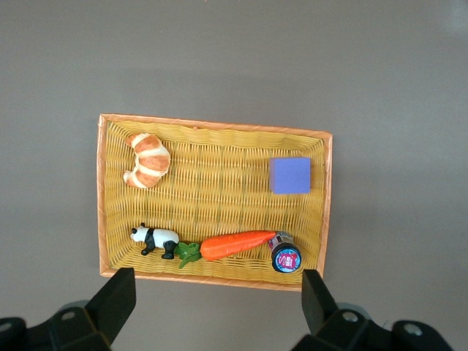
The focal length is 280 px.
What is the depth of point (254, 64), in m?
0.525
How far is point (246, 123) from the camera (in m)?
0.535
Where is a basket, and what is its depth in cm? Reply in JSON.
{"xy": [213, 191], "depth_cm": 54.4}
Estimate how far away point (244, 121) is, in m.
0.535
